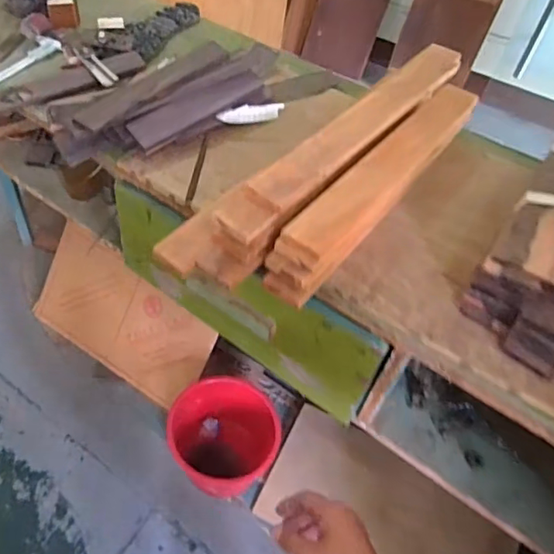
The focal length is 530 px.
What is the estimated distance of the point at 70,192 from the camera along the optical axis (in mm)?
982

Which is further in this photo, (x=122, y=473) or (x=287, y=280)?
(x=122, y=473)

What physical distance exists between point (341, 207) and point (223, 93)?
0.301 meters

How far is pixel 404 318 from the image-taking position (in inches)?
25.53

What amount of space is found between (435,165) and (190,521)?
111.7cm

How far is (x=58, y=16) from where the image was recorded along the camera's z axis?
980 millimetres

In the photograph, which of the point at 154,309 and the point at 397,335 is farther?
the point at 154,309

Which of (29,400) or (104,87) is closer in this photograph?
(104,87)

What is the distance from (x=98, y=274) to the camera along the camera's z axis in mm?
1569

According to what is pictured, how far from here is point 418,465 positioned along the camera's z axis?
79.1cm

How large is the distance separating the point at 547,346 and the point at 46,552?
1309 mm

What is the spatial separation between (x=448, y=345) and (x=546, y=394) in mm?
107

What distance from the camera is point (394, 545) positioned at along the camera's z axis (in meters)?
1.486

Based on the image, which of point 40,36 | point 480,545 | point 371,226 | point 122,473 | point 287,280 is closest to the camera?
point 287,280

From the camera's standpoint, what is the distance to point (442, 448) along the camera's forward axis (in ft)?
2.608

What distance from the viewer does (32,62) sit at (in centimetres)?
90.4

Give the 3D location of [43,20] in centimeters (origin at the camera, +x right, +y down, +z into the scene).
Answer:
(-46.3, -50.7, 97.2)

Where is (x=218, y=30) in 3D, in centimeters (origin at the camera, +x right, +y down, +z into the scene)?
(-11.9, -49.3, 101.8)

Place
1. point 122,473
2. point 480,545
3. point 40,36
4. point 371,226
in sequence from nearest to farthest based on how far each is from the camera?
point 371,226
point 40,36
point 480,545
point 122,473

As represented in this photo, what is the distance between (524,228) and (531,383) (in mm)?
177

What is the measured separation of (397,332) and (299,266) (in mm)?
143

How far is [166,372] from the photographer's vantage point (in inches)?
61.23

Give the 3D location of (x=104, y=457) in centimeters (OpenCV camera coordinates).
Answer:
(-49.7, 50.6, 149.1)
